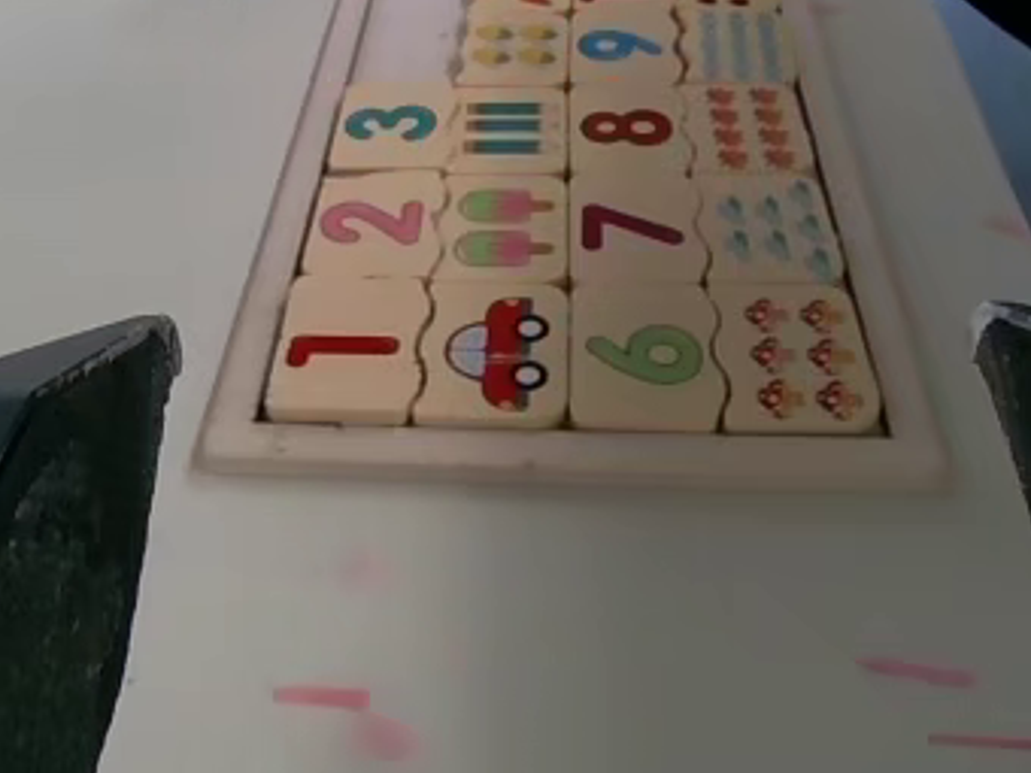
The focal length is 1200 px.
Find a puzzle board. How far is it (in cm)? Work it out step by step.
Location: (571, 250)
Edge pixels: (274, 206), (871, 221)
Span in pixels = sqrt((871 - 274)^2 + (221 - 206)^2) = 597 px
Physical span: about 13.1 cm
Depth = focal length * physical span / span in pixels = 1200 * 13.1 / 597 = 26.3 cm
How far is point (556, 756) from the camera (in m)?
0.17
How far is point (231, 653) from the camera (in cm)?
18.9
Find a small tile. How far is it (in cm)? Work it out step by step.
Location: (498, 334)
Edge pixels: (421, 352), (564, 357)
Span in pixels = sqrt((564 - 421)^2 + (357 - 352)^2) = 143 px
Physical span: about 2.7 cm
Depth = focal length * physical span / span in pixels = 1200 * 2.7 / 143 = 22.7 cm
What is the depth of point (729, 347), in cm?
22.9
